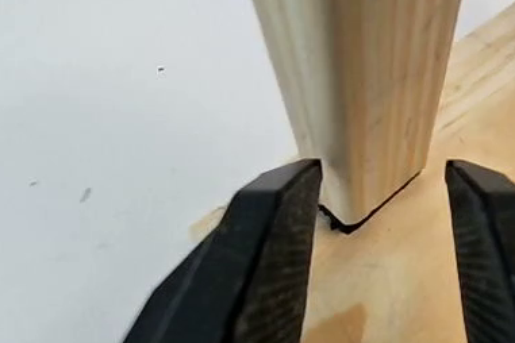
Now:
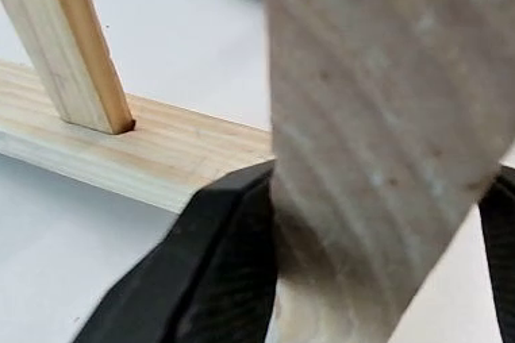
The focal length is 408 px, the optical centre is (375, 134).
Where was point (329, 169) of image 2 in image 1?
moved
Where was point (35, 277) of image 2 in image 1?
[31, 124]
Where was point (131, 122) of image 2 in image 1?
moved
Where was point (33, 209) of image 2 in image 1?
[54, 57]
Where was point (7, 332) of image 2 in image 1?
out of view
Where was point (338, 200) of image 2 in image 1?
moved
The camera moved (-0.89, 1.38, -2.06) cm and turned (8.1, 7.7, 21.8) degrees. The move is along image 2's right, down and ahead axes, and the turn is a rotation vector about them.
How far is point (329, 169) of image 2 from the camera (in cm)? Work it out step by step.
Match in image 1: it moved, so can't triangulate
Depth ≈ 6.7 cm
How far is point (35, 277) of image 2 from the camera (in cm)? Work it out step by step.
Match in image 1: (31, 124)
Lens distortion: small
With the camera's turn undone = (31, 124) rotated by (-8.1, -7.7, -21.8) degrees = (-51, 346)
Parallax in x = -51 - 35 = -86 px
Pixels from centre = -51 - 375 = -426 px
Depth = (focal length * move right - pixels from centre * move ahead) / parallax = (408 * (-0.89) - (-426) * (-2.06)) / (-86) = (-363.12 - 877.56) / (-86) = -1240.68 / (-86) = 14.4 cm
